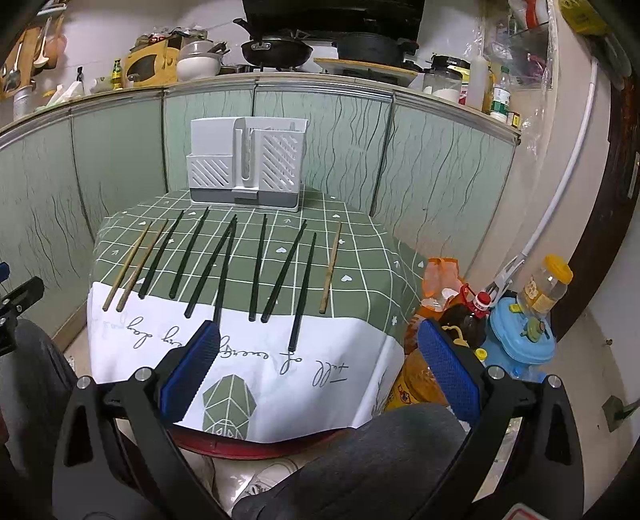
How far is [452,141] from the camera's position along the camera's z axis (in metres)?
0.608

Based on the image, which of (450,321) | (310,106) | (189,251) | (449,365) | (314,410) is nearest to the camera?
(449,365)

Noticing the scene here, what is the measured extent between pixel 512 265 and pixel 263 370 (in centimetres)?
74.6

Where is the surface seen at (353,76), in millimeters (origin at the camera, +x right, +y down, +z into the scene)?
(152, -770, 846)

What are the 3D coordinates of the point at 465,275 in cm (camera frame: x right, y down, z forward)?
(58.0, 7.5, 83.7)

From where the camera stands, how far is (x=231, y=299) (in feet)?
0.936

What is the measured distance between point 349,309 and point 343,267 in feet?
0.278

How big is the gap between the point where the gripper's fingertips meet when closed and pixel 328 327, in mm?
148

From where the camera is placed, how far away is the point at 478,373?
0.065 m

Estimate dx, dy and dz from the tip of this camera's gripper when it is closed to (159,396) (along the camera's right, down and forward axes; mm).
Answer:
(-51, 8, -72)

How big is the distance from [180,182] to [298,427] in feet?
3.434

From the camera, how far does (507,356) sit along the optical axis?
508mm

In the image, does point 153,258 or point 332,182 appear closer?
point 153,258

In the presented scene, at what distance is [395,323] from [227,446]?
1.033 feet

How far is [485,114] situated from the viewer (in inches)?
21.00

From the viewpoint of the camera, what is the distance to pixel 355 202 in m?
0.812

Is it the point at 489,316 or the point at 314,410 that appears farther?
the point at 489,316

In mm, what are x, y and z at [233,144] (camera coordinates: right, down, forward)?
(-159, -211, 414)

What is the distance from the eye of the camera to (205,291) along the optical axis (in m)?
0.286

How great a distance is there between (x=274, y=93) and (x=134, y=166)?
61.0 cm

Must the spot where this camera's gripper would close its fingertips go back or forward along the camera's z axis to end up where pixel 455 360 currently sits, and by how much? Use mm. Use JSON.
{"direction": "back", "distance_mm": 53}

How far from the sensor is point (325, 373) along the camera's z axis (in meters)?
0.230

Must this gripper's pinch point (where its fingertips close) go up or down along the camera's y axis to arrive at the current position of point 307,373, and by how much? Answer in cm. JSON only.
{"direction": "down", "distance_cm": 7.8}

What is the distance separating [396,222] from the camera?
2.621 feet

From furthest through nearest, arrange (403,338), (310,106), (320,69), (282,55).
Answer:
(320,69) > (282,55) > (310,106) > (403,338)

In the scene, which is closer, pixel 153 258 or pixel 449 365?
pixel 449 365

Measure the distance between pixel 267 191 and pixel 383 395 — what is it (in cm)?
42.7
